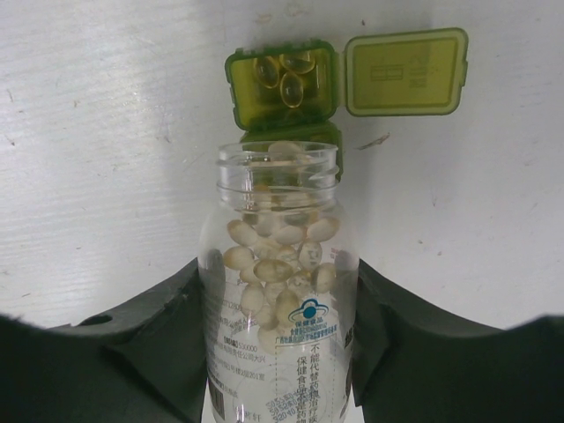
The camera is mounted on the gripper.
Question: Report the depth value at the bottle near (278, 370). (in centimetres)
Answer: 9.6cm

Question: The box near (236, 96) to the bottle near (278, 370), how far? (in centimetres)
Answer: 9.5cm

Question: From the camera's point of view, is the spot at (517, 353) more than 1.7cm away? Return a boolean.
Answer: true

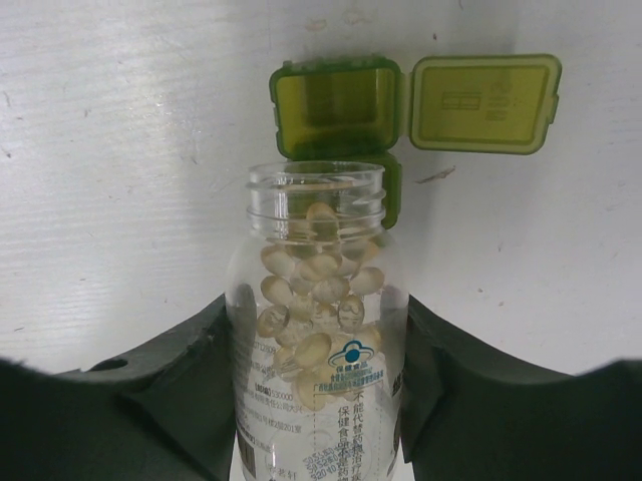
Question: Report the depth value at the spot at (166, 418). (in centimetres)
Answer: 6.6cm

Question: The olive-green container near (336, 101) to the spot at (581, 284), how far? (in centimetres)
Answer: 16.1cm

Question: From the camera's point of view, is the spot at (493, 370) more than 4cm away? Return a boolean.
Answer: true

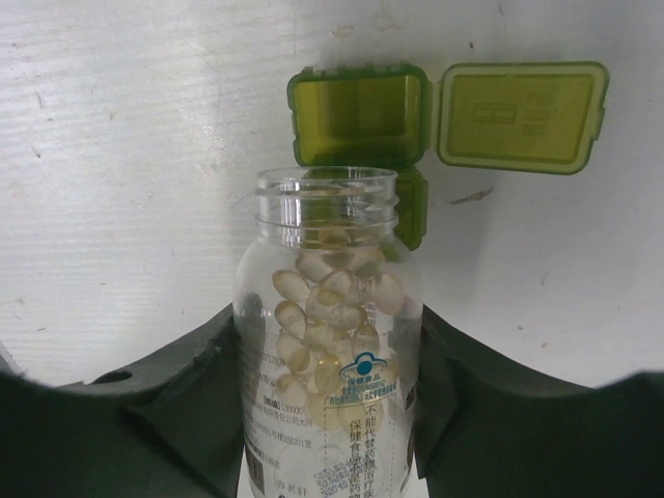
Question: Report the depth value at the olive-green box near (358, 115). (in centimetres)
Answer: 11.9cm

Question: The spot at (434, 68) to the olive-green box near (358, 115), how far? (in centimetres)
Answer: 3.3cm

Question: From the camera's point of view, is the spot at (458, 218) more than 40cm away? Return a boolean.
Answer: false

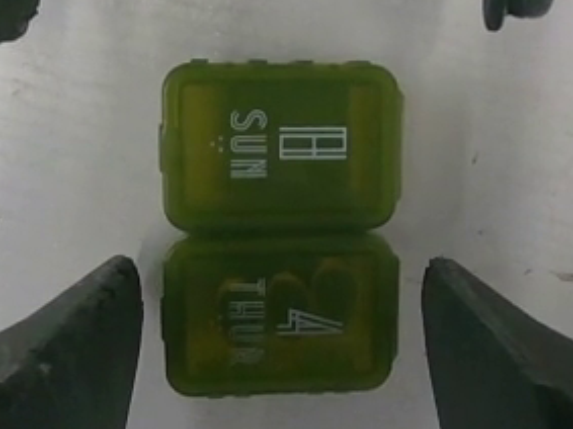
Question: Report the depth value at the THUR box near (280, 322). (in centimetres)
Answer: 13.8cm

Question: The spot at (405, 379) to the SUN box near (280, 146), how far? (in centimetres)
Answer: 6.4cm

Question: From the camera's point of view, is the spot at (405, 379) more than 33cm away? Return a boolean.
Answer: false

